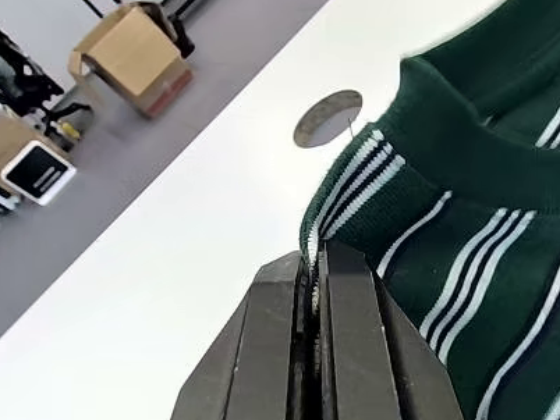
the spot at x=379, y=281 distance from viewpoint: 8 cm
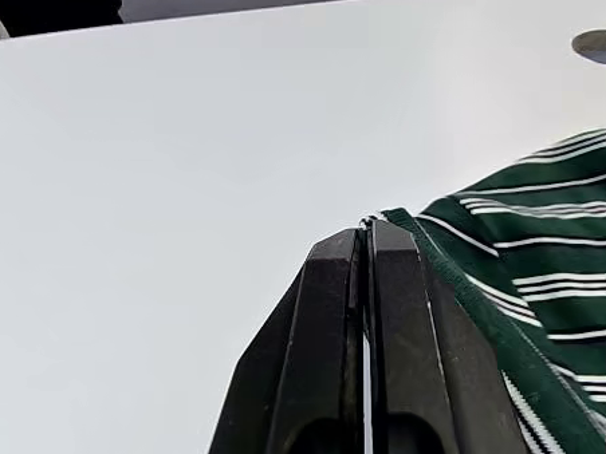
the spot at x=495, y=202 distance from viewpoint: 20 cm
